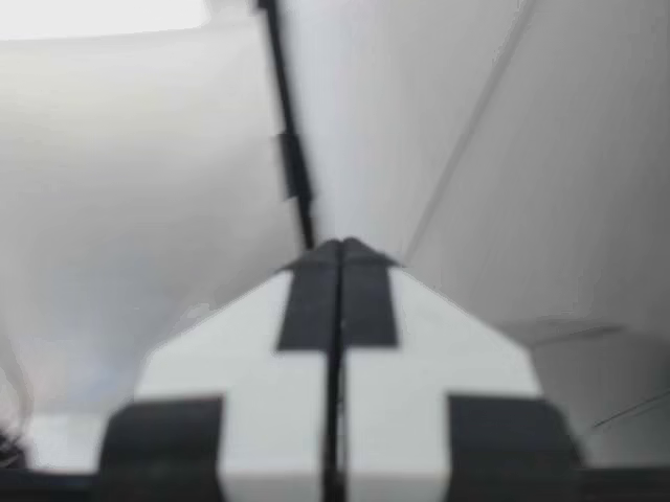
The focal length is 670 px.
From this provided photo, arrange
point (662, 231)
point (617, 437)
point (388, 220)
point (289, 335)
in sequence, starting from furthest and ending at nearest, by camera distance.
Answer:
point (388, 220), point (662, 231), point (617, 437), point (289, 335)

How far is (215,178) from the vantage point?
815 millimetres

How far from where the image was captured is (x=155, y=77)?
76.6 cm

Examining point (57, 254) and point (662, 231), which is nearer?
point (662, 231)

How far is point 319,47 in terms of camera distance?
0.659 m

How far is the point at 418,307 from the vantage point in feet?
0.279

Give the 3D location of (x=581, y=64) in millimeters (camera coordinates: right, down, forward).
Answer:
(139, -110, 371)

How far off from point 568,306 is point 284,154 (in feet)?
1.428

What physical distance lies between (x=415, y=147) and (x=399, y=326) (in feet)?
1.608

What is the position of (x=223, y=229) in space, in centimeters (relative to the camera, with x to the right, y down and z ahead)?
(-13.7, -3.9, 84.2)

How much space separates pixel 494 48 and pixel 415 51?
0.313 ft

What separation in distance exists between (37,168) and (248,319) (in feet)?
2.653

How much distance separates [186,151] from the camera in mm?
801

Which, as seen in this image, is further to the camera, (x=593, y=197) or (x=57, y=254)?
(x=57, y=254)

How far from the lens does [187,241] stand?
0.847 meters

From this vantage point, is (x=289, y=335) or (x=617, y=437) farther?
(x=617, y=437)

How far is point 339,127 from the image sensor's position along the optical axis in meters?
0.671

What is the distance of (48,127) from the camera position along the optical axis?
0.785 m

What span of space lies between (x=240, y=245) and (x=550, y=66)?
52.8cm

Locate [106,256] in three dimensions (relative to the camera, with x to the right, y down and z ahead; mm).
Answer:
(-288, -5, 852)

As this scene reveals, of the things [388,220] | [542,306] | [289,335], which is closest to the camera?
[289,335]

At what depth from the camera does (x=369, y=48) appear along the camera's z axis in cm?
57.6

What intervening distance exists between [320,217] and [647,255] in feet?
1.517
